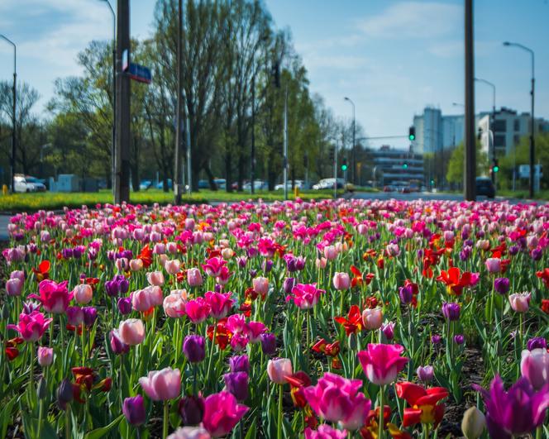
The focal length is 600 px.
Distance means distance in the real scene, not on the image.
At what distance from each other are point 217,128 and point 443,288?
111 ft

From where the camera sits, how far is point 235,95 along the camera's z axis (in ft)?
128

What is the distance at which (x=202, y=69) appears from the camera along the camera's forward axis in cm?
3441

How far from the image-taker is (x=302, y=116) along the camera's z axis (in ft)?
139

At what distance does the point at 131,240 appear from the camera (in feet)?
19.7

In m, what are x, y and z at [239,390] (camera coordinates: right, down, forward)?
(-0.09, 0.42, 1.50)

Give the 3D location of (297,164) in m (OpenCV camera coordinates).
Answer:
(1.66, -4.04, 43.94)

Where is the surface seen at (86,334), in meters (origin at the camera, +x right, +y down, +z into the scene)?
(-0.99, 0.61, 3.18)

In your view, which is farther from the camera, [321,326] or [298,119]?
[298,119]

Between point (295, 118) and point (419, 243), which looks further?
point (295, 118)

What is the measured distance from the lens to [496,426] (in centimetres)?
108

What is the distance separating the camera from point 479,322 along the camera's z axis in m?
2.98

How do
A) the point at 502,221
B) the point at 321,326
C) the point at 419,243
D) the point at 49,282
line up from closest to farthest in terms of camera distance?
the point at 49,282 → the point at 321,326 → the point at 419,243 → the point at 502,221

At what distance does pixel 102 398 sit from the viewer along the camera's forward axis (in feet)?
7.00

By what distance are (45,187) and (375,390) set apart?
57.6 metres

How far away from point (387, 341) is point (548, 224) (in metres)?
4.13

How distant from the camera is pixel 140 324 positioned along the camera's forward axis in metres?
1.88

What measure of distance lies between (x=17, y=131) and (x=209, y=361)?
177ft

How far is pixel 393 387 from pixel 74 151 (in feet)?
167

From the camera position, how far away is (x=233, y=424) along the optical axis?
3.79 feet

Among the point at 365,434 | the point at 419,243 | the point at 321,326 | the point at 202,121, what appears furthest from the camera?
the point at 202,121

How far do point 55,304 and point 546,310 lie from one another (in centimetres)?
211

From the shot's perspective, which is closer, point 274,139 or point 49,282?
point 49,282
